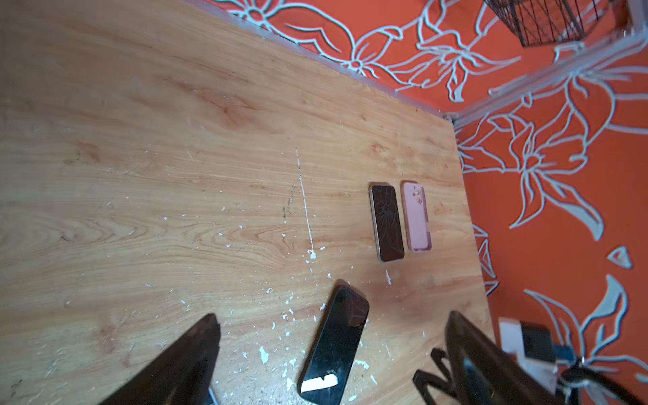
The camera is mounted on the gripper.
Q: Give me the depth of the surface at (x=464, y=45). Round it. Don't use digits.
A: Fifty-one centimetres.
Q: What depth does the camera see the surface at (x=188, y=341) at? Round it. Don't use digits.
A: Seven centimetres.
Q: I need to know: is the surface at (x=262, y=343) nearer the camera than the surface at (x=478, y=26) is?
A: Yes.
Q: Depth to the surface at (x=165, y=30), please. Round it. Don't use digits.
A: Thirty-two centimetres.
